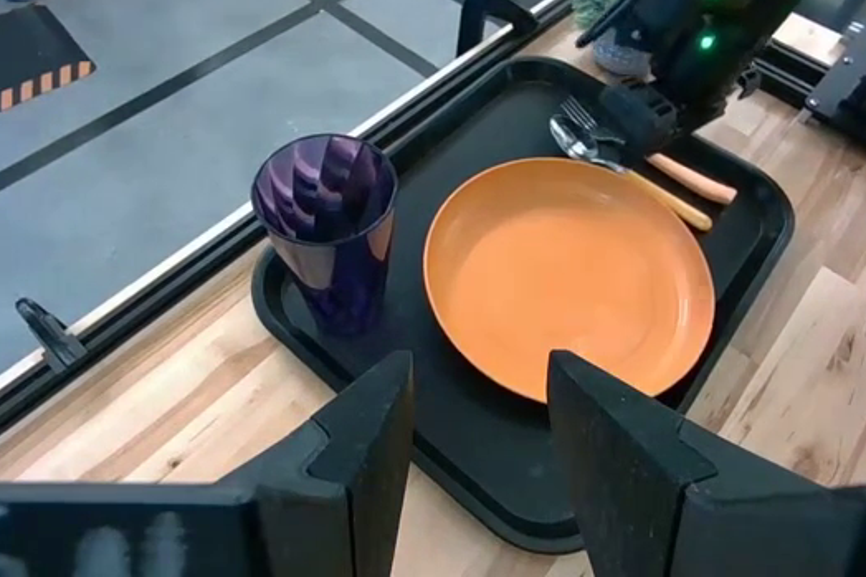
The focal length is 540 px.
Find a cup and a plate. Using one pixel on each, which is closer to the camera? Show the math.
Cup: pixel (326, 181), depth ≈ 36.5 cm
Plate: pixel (564, 262), depth ≈ 50.6 cm
Depths: 36.5 < 50.6
Closer: cup
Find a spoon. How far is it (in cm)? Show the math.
Position in the image: (572, 138)
Edges: (549, 123), (702, 231)
Span in the image = √((702 − 549)² + (231 − 123)²) = 187 px
True span ≈ 19.7 cm
Depth = focal length × true span ÷ span in the image = 540 × 19.7 ÷ 187 = 56.9 cm
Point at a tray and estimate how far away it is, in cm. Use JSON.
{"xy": [485, 437], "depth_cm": 42.2}
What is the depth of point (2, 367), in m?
1.327
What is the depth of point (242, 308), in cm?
46.4
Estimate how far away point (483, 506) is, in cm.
38.1
